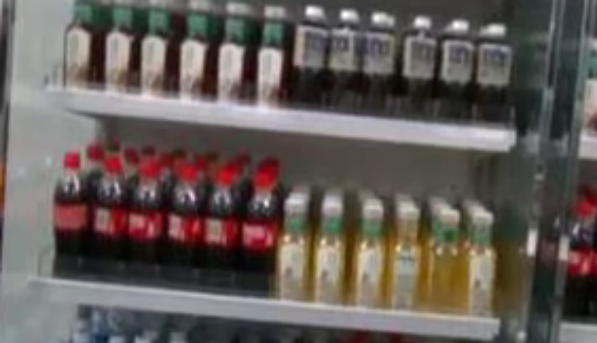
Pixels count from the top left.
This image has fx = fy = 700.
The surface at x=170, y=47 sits 138.1 cm from the camera.
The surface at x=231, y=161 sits 155.7 cm from the camera.
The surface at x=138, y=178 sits 137.6 cm from the camera.
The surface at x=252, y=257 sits 134.9 cm from the camera.
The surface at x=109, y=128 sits 168.5 cm from the camera.
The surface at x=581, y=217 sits 130.7 cm from the camera.
